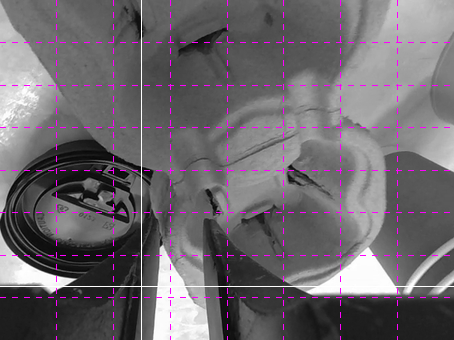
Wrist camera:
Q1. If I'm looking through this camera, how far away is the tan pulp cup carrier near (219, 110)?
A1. About 0.128 meters

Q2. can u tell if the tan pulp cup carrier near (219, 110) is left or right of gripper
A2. Right

